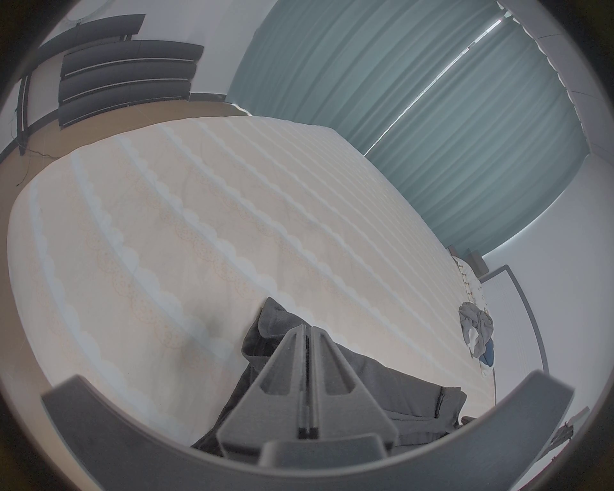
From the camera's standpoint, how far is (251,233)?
0.199m

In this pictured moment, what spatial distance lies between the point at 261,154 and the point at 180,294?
0.310 m

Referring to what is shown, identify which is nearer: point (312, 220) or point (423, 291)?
point (312, 220)

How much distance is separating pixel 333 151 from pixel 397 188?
0.975m

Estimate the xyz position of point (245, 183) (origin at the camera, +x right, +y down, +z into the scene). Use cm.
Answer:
(-9.6, -9.9, 24.5)

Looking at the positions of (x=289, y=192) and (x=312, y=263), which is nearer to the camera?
(x=312, y=263)

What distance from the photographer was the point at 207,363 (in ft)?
0.340

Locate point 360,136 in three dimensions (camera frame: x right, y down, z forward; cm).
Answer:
(46.1, -92.6, 120.0)

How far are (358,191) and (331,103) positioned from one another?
1224 millimetres

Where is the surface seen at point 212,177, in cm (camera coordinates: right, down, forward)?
(-13.6, -10.0, 21.2)

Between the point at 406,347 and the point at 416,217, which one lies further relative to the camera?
the point at 416,217

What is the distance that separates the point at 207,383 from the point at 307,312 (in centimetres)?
12.3

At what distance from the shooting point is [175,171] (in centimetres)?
17.9

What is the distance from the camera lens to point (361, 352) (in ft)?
0.631

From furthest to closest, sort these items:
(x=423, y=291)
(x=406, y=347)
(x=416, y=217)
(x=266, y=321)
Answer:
(x=416, y=217) → (x=423, y=291) → (x=406, y=347) → (x=266, y=321)

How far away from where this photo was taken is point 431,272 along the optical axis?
1.749 feet

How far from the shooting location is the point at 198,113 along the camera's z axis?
1.196 metres

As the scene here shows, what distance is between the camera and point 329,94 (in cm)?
110.4

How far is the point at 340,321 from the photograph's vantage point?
0.202 m

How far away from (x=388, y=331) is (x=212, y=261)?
11.06 inches

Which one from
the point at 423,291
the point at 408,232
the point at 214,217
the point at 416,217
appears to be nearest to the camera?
the point at 214,217

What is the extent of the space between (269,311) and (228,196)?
0.160m

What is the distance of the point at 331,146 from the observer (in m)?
0.674
